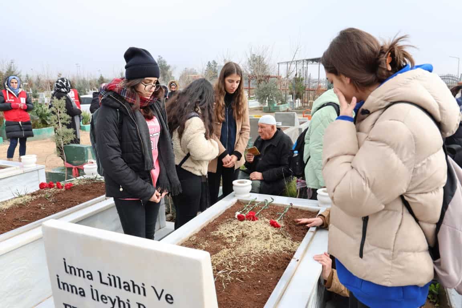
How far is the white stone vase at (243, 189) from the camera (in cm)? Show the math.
Edge pixels: (232, 188), (251, 188)
Physical span: about 15.8 cm
Apparent span = 251 - 232 = 19 px
Focal length: about 340 px
Depth = focal length * physical span / apparent span = 340 * 15.8 / 19 = 282.7 cm
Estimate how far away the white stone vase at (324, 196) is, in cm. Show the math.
Edge pixels: (321, 188), (326, 208)
Physical span: about 15.2 cm
Apparent span = sqrt((326 - 321)^2 + (208 - 188)^2) = 21 px
Depth = focal length * physical span / apparent span = 340 * 15.2 / 21 = 246.1 cm
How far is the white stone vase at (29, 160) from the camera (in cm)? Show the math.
Edge pixels: (20, 160), (36, 160)
Physical span: about 19.3 cm
Apparent span = 36 - 20 = 16 px
Depth = focal length * physical span / apparent span = 340 * 19.3 / 16 = 410.1 cm
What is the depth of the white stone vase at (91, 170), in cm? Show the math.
Edge pixels: (83, 170), (97, 170)
Physical span: about 15.0 cm
Apparent span = 97 - 83 = 14 px
Depth = focal length * physical span / apparent span = 340 * 15.0 / 14 = 364.3 cm
